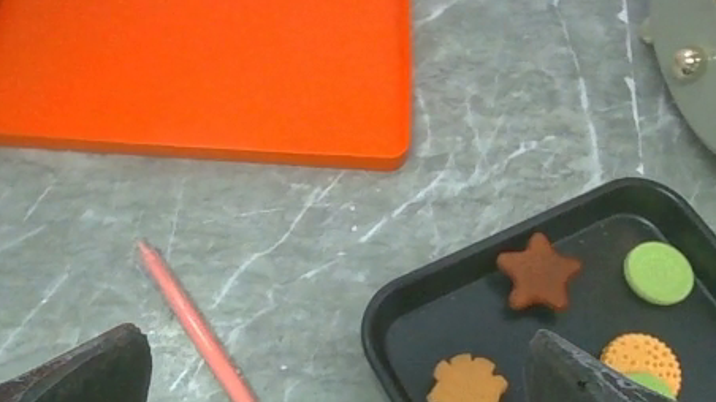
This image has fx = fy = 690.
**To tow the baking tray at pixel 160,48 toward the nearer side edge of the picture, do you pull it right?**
no

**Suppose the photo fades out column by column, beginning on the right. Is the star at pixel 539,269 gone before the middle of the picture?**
yes

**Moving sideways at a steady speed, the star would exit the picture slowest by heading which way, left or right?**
left

